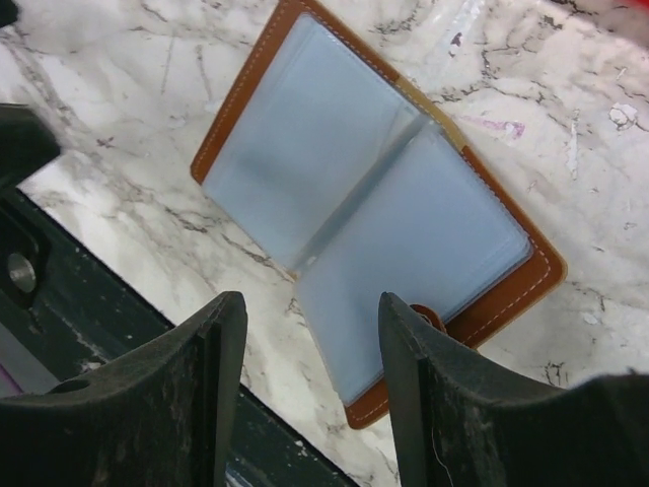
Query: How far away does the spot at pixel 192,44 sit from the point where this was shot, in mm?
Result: ~210 millimetres.
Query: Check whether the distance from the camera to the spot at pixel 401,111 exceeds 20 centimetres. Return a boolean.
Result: False
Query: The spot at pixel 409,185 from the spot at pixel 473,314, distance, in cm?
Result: ~5.3 centimetres.
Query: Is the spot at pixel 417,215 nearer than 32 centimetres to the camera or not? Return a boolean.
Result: True
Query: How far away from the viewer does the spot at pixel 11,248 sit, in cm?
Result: ~31.8 centimetres.
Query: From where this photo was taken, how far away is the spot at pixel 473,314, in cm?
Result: ~13.8 centimetres.
